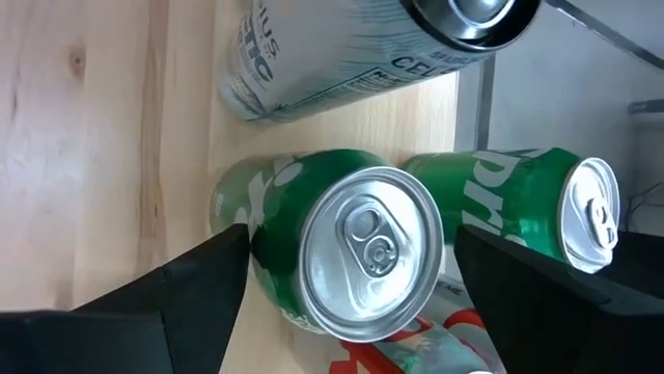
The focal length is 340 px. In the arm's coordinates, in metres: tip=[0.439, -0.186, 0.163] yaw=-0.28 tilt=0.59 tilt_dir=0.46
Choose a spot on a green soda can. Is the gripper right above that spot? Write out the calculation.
Green soda can: at (339, 214)
Going straight down, the gripper lands at: (363, 241)
Error right in the image ≈ -0.012 m
Error up in the image ≈ 0.009 m
Image right, in the arm's axes = (cos(yaw), sin(yaw)) = (cos(-0.28), sin(-0.28)) = (0.961, -0.276)
Image up, in the arm's axes = (-sin(yaw), cos(yaw)) = (0.276, 0.961)
Move = error right × image right + error up × image up = -0.012 × (0.961, -0.276) + 0.009 × (0.276, 0.961) = (-0.009, 0.012) m
Goal = tip + move = (0.439, -0.186) + (-0.009, 0.012) = (0.430, -0.174) m
Distance to move = √((-0.009)² + 0.012²) = 0.015 m
Lined up (within 0.02 m)? 0.015 < 0.02, so yes
